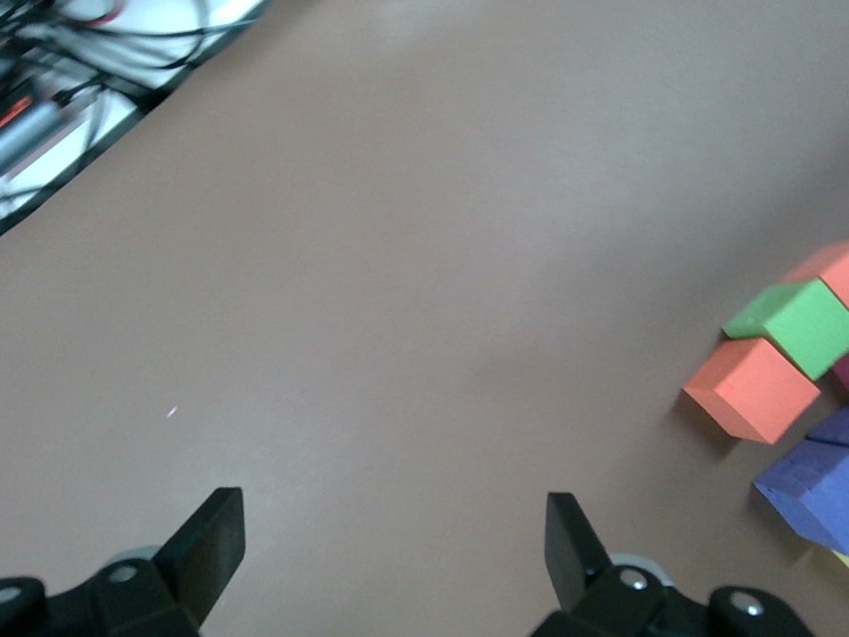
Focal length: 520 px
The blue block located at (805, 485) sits 41.0 cm from the gripper's fingertips.
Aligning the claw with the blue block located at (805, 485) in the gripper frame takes 31.7 cm right and 9.0 cm down.
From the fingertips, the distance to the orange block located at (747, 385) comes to 36.4 cm.
